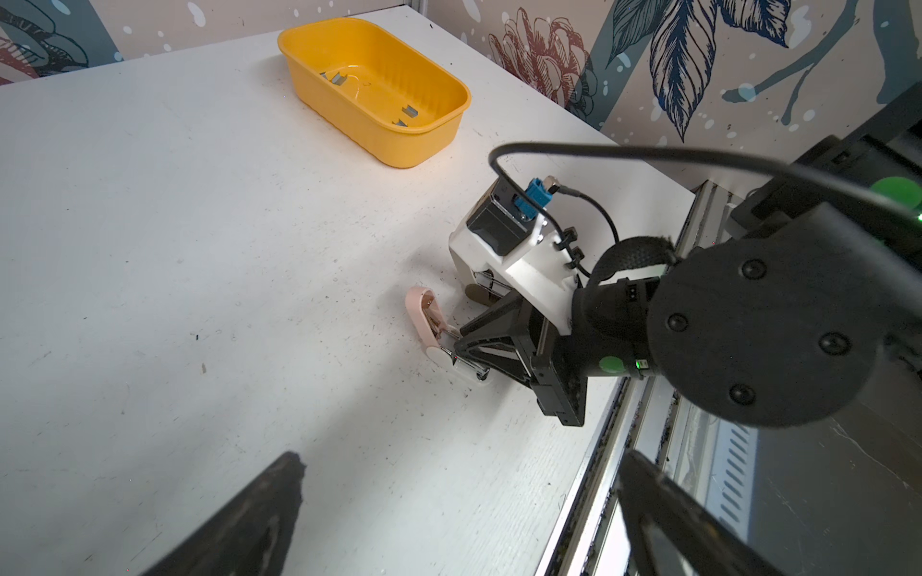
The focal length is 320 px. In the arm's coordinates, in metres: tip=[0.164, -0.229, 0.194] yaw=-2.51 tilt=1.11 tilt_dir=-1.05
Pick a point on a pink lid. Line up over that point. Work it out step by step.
Pink lid: at (424, 317)
Where the gripper would land: (403, 509)
Offset right in the picture: about 0.002 m
Offset up in the picture: about 0.118 m
Picture right, in the arm's axes = (cos(yaw), sin(yaw)) = (cos(-2.51), sin(-2.51)) = (-0.807, -0.590)
Picture up, in the arm's axes = (-sin(yaw), cos(yaw)) = (0.590, -0.807)
Move = offset right * picture right + offset up * picture up = 0.002 * (-0.807, -0.590) + 0.118 * (0.590, -0.807) = (0.068, -0.096) m
Goal = tip + move = (0.164, -0.229) + (0.068, -0.096) = (0.232, -0.325) m
Distance to move = sqrt(0.068^2 + (-0.096)^2) = 0.118 m
Lined up to begin with (within 0.02 m)? 0.118 >= 0.02, so no
